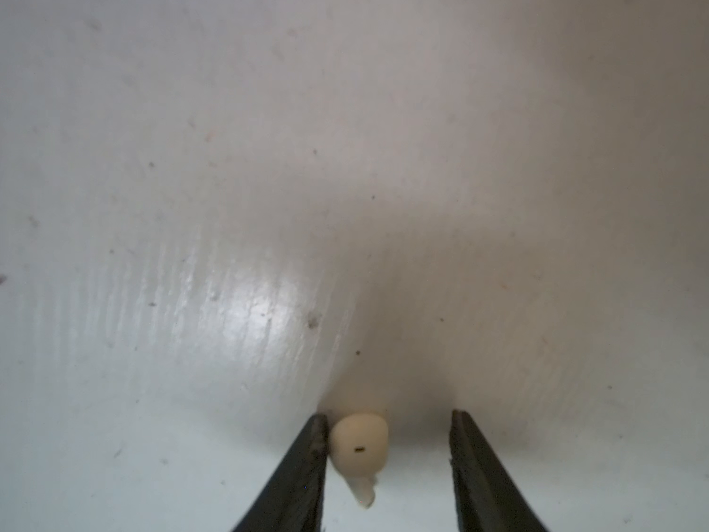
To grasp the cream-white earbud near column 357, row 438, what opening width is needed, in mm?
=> 16 millimetres.
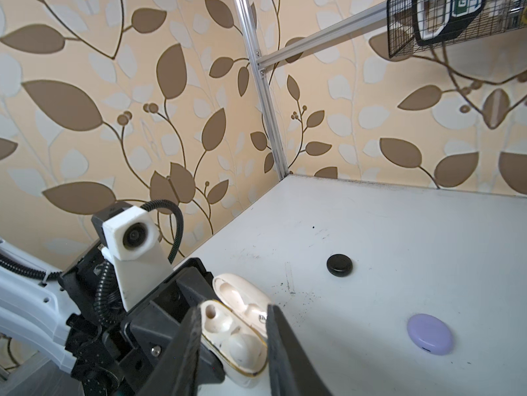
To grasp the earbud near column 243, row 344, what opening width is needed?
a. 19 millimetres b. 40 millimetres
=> a
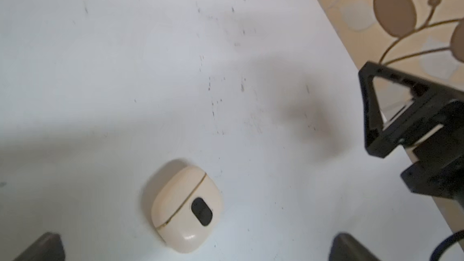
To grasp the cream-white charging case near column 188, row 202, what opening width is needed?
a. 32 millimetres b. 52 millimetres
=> b
